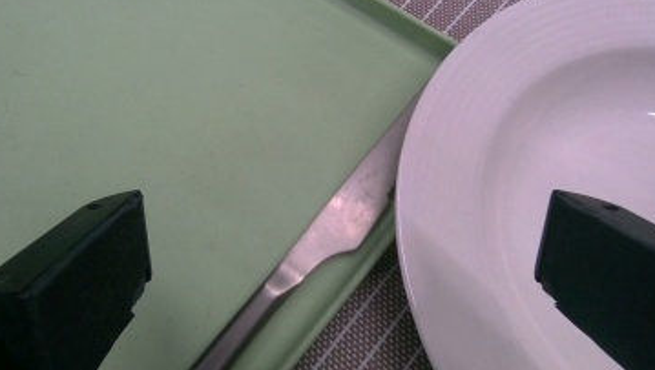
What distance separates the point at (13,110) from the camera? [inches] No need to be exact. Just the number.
7
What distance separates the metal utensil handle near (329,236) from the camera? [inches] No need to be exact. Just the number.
6
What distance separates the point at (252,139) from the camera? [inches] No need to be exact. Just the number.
7
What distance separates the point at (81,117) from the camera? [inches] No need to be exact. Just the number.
7
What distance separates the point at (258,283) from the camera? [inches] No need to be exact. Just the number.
6
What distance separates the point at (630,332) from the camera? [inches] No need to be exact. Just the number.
3
